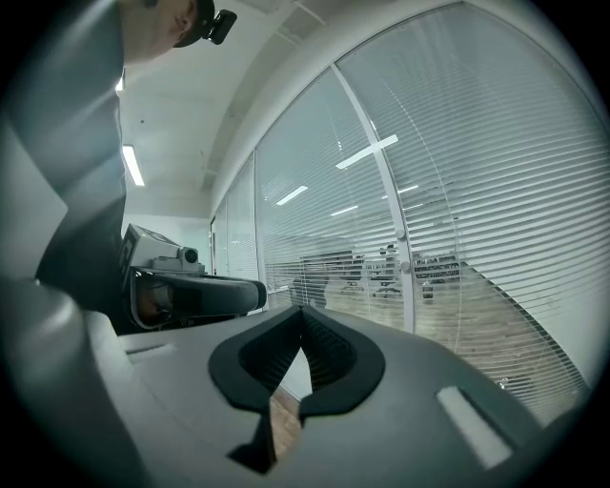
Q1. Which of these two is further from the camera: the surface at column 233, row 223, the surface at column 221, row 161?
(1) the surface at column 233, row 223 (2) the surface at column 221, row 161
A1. 2

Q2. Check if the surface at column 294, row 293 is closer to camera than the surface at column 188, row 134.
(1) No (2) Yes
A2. 2

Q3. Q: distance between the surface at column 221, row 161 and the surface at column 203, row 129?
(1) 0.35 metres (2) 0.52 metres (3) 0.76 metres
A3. 3

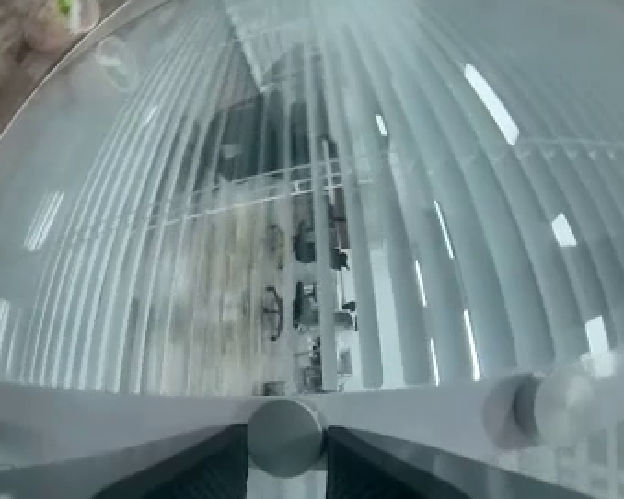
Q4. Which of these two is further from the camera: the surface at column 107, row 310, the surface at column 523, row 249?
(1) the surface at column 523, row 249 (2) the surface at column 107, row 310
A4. 2

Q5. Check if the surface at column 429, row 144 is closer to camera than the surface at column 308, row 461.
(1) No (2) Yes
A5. 1

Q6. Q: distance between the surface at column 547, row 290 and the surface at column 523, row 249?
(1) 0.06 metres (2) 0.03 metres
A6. 2

